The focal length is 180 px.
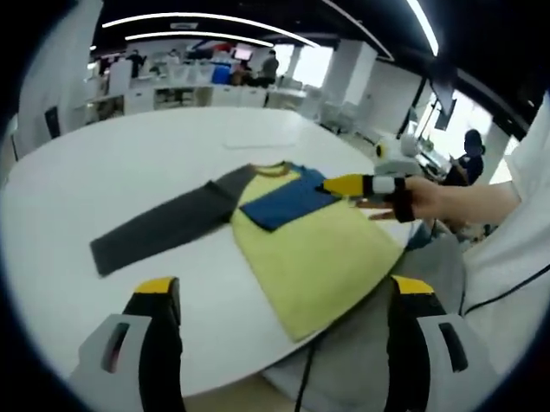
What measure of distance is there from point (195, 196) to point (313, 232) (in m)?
0.27

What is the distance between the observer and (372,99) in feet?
13.19

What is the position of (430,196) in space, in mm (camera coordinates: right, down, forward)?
(236, -12, 205)

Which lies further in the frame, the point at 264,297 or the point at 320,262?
the point at 320,262

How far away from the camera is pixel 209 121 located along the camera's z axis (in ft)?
2.52

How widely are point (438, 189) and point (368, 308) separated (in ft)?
0.80

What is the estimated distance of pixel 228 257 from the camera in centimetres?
29.8

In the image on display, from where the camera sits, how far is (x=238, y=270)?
11.17 inches

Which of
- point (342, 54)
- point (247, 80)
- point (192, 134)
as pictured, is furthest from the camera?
point (342, 54)

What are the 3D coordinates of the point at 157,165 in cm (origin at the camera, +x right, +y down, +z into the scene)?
(-33.5, -11.1, 43.5)

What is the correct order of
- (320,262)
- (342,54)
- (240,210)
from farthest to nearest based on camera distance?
(342,54) → (240,210) → (320,262)

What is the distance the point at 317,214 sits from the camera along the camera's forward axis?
435 mm

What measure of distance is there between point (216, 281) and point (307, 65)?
7.77 metres

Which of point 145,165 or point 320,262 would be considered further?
point 145,165

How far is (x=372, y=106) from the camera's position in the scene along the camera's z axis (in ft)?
13.37

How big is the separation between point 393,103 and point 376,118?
0.71 m

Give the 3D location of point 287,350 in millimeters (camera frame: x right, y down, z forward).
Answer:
(15, 203, 198)

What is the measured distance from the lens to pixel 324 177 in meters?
0.57

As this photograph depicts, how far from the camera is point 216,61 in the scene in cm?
630.0

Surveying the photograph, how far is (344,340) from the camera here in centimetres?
22.2

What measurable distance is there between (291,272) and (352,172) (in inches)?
21.09

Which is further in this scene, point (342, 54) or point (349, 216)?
point (342, 54)

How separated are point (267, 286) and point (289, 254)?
0.262 ft
